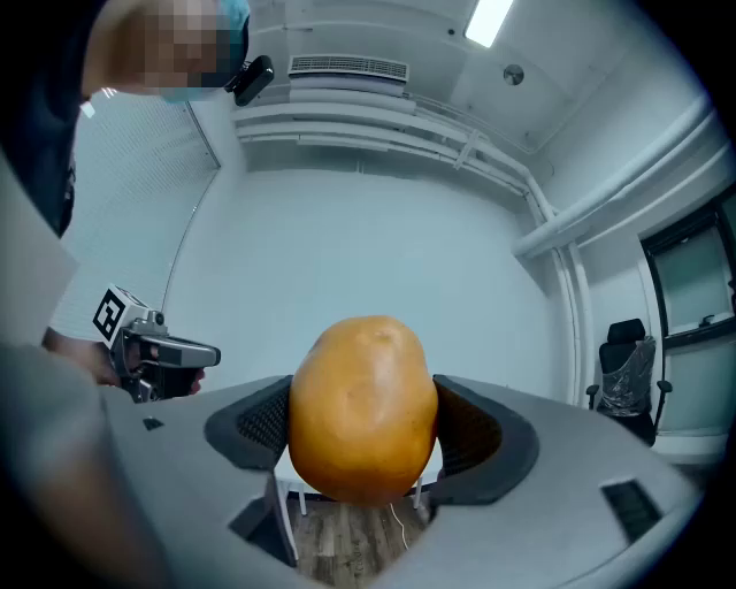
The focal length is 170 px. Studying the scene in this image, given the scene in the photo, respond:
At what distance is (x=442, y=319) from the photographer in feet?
3.935

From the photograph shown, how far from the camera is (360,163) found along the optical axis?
1.502 meters

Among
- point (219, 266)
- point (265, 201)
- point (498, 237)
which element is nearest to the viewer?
point (219, 266)

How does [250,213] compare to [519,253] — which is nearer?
[250,213]

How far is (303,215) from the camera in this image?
4.156 feet

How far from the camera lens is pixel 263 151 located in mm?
1411

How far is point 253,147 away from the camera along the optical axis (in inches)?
53.96

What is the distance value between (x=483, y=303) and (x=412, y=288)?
64.7cm

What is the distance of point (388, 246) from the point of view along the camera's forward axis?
4.233 ft

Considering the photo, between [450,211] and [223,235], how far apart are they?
2007 millimetres

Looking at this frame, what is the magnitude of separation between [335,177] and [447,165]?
1.364m

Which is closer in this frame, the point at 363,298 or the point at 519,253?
the point at 363,298

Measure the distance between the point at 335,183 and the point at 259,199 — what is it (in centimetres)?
68.4

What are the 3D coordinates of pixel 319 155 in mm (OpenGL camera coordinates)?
(-498, 1388, -1477)

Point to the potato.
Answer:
[363,408]

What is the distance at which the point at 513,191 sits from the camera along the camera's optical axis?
1421 mm

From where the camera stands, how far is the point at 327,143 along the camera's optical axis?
1.291 m

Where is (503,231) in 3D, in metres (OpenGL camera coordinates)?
(1.450, 0.640, -1.532)
